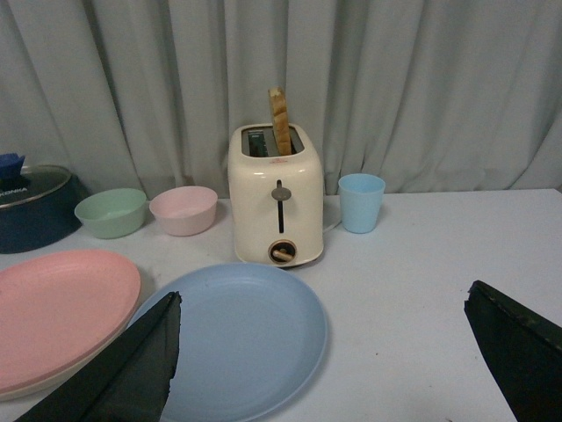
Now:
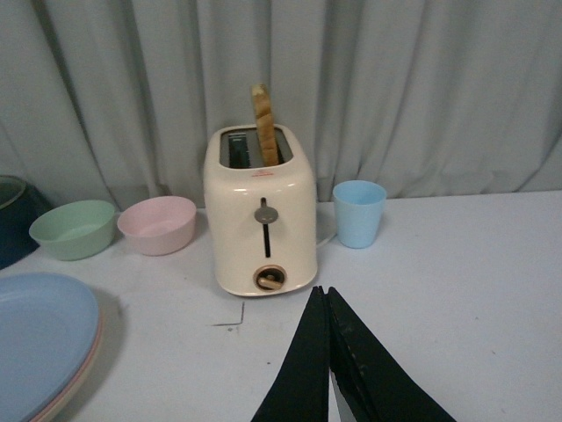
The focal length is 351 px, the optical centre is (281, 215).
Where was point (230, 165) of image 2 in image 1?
[250, 155]
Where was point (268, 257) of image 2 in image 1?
[281, 232]
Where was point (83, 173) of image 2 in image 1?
[119, 164]
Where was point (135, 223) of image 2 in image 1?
[164, 208]
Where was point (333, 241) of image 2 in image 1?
[338, 227]
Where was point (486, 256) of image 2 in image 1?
[474, 241]
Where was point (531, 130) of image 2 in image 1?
[518, 132]
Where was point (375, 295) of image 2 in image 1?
[373, 271]
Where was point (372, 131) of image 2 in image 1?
[374, 130]
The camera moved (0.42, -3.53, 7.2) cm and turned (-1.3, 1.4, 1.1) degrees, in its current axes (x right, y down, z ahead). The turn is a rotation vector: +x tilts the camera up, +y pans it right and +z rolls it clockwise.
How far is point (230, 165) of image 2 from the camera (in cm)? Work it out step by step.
Match in image 1: (250, 155)
Lens distortion: small
With the camera's turn undone = (250, 155) rotated by (1.3, -1.4, -1.1) degrees = (240, 147)
Shift in y = 147 - 165 = -18 px
Pixels from centre = 147 - 215 = -68 px
Depth = (focal length * move down - pixels from centre * move ahead) / shift = (351 * (-3.53) - (-68) * 7.2) / (-18) = (-1239.03 - (-489.6)) / (-18) = -749.43 / (-18) = 41.6 cm
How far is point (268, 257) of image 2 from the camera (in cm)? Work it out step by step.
Match in image 1: (281, 232)
Lens distortion: small
With the camera's turn undone = (281, 232) rotated by (1.3, -1.4, -1.1) degrees = (273, 224)
Shift in y = 224 - 257 = -33 px
Pixels from centre = 224 - 215 = 9 px
Depth = (focal length * move down - pixels from centre * move ahead) / shift = (351 * (-3.53) - 9 * 7.2) / (-33) = (-1239.03 - 64.8) / (-33) = -1303.83 / (-33) = 39.5 cm
